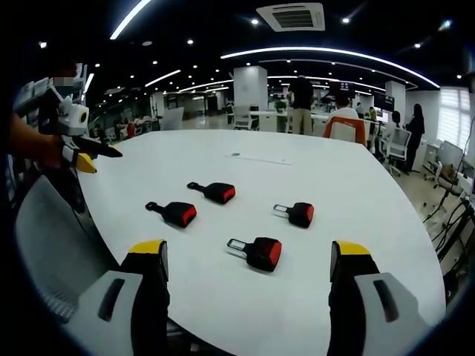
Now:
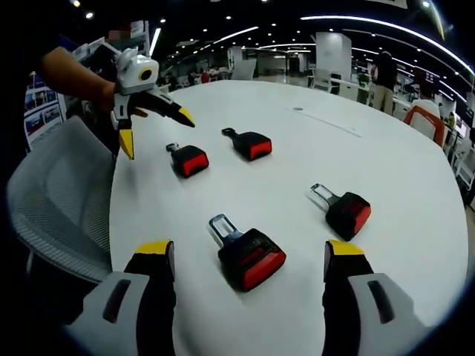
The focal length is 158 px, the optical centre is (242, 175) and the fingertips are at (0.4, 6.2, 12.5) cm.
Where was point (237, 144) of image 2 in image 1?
[208, 194]
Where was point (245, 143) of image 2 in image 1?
[215, 192]
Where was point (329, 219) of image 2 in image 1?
[291, 220]
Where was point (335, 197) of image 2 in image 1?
[290, 208]
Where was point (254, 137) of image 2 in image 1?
[220, 186]
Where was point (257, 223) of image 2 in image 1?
[254, 237]
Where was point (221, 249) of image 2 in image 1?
[246, 256]
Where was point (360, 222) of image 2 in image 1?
[310, 214]
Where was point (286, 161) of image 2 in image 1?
[248, 197]
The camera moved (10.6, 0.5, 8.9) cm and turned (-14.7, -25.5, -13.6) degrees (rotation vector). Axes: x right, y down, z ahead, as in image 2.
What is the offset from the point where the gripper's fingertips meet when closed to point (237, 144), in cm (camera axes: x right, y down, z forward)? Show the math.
Match in image 1: (208, 194)
Lens distortion: small
Without the rotation = (208, 194) rotated by (14.7, 25.5, 13.6) degrees = (281, 153)
Parallax in x = 281 − 237 = 44 px
Pixels from centre = 281 − 242 = 39 px
Depth = (focal length × move right − pixels from centre × move ahead) ÷ parallax = (158 × 10.6 − 39 × 8.9) ÷ 44 = (1674.8 − 347.1) ÷ 44 = 1327.7 ÷ 44 = 30.2 cm
Right of the camera ≈ -0.8 cm
Down from the camera ≈ -5.9 cm
From the fingertips = (right, down, depth) − fingertips = (-0.8, -5.9, 30.2) − (0.4, 6.2, 12.5) = (-1.2, -12.1, 17.7) cm
Between the fingers? no
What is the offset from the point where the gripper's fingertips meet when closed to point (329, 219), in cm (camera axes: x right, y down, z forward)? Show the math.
Match in image 1: (291, 220)
Lens distortion: too large to triangulate
Depth by eye ≈ 16.2 cm
Right of the camera ≈ 10.3 cm
Down from the camera ≈ 5.2 cm
From the fingertips = (right, down, depth) − fingertips = (10.3, 5.2, 16.2) − (0.4, 6.2, 12.5) = (9.9, -1.0, 3.7) cm
Between the fingers? no
